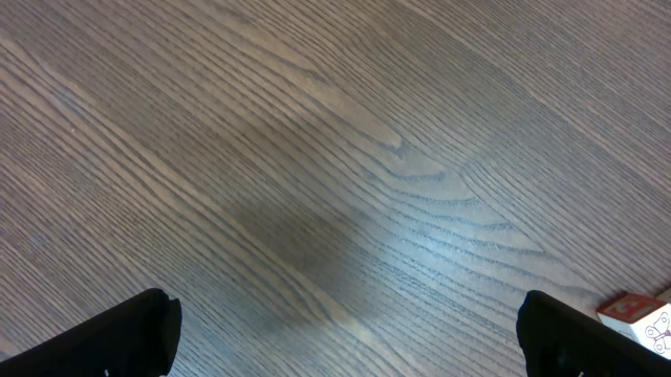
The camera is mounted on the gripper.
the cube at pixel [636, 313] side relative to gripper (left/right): right
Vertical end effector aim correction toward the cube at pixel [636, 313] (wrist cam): down
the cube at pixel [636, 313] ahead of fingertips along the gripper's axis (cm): 10
